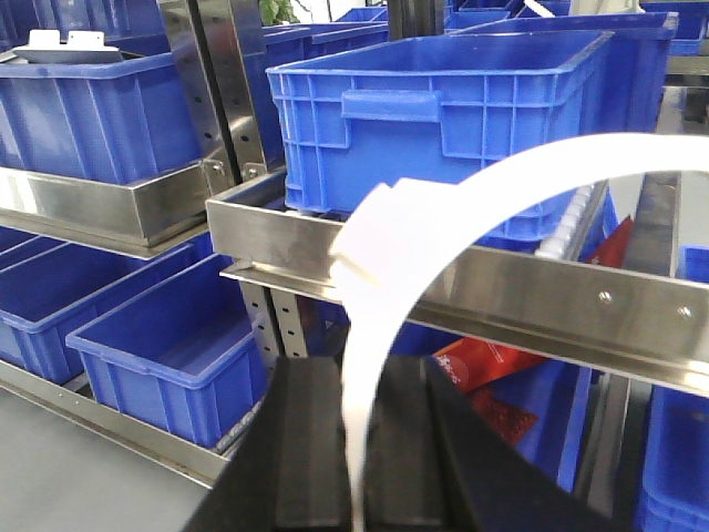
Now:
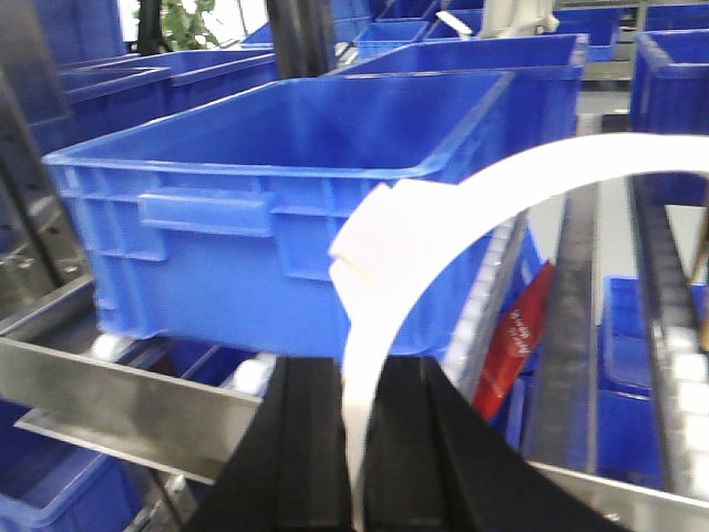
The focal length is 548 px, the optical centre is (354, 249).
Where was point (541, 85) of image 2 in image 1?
[636, 44]
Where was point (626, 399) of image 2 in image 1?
hidden
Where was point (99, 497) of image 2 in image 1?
[237, 373]
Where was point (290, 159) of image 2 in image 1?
hidden
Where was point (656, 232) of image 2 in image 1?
out of view
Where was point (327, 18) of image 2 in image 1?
out of view
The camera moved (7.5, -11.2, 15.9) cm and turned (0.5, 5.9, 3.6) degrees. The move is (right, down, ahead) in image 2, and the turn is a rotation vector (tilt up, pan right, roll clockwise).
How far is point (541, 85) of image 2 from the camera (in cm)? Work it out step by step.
Same point in image 1: (636, 44)
Lens distortion: small
Without the rotation = (636, 44) rotated by (-0.5, -5.9, -3.6) degrees = (555, 44)
Shift in y = 44 - 85 = -41 px
Pixels from centre = 44 - 249 = -205 px
Depth = (focal length * move down - pixels from centre * move ahead) / shift = (548 * (-11.2) - (-205) * 15.9) / (-41) = (-6137.6 - (-3259.5)) / (-41) = -2878.1 / (-41) = 70.2 cm
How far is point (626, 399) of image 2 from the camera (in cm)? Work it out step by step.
Same point in image 1: hidden, so can't triangulate
Estimated depth ≈ 84.9 cm
